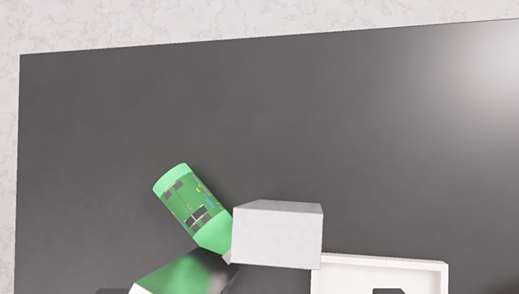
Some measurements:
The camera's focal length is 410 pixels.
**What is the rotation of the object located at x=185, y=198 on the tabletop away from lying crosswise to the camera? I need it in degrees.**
48°

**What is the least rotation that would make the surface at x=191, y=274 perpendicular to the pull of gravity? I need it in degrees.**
90°

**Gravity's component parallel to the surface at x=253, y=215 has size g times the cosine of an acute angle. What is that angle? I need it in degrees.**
90°

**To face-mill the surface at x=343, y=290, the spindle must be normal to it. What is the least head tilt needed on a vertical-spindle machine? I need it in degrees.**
0°

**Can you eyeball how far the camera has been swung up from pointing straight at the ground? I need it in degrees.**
9°

